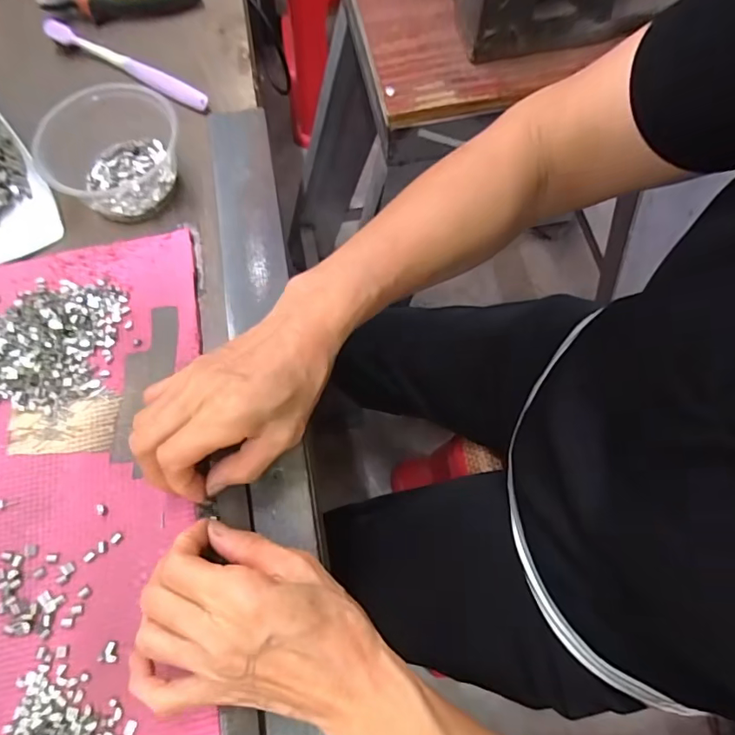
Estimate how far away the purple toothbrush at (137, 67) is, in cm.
45.8
